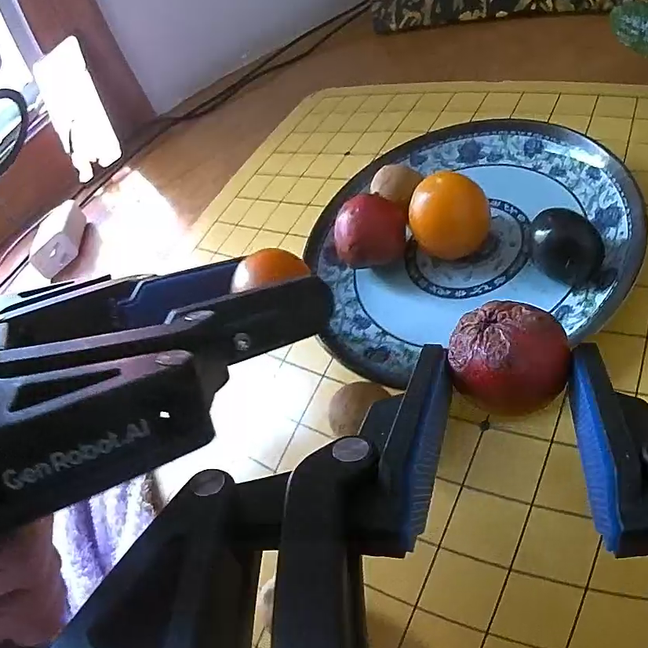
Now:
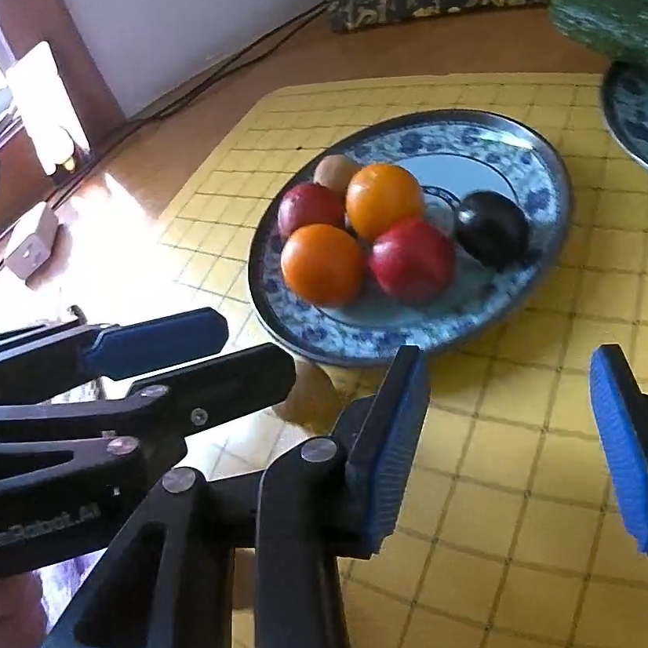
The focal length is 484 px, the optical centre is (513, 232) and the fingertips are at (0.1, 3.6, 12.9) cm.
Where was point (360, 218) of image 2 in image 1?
[426, 232]
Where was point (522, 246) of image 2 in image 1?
[597, 266]
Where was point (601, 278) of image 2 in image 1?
out of view
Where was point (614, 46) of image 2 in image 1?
out of view
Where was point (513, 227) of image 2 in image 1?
[590, 246]
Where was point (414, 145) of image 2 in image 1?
[474, 155]
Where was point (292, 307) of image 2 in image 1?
[350, 323]
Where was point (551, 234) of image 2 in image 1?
[624, 253]
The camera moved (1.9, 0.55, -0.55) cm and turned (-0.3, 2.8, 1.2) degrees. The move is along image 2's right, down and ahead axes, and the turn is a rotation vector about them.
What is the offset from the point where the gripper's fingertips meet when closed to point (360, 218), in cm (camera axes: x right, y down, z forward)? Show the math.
In image 1: (426, 232)
Lens distortion: too large to triangulate
Depth ≈ 18.8 cm
Right of the camera ≈ -6.2 cm
Down from the camera ≈ -0.6 cm
From the fingertips = (right, down, depth) - fingertips = (-6.2, -0.6, 18.8) - (0.1, 3.6, 12.9) = (-6.3, -4.2, 5.9) cm
Would the fingertips close on that exact spot? no
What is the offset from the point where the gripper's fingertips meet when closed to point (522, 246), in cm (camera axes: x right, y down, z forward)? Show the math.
In image 1: (597, 266)
Lens distortion: small
Corrected for the turn = (597, 266) rotated by (0.3, -2.8, -1.2) degrees = (573, 262)
Disparity in x = 573 - 522 = 51 px
Pixels from centre = 573 - 513 = 60 px
Depth = (focal length * move right - pixels from centre * move ahead) / disparity = (484 * 1.9 - 60 * (-0.55)) / 51 = (919.6 - (-33)) / 51 = 952.6 / 51 = 18.7 cm
Right of the camera = (x - centre x) * depth / focal length = (522 - 513) * 18.7 / 484 = 0.3 cm
Down from the camera = (y - centre y) * depth / focal length = (246 - 232) * 18.7 / 484 = 0.5 cm
From the fingertips = (right, down, depth) - fingertips = (0.3, 0.5, 18.7) - (0.1, 3.6, 12.9) = (0.2, -3.1, 5.8) cm
Would the fingertips close on that exact spot? no
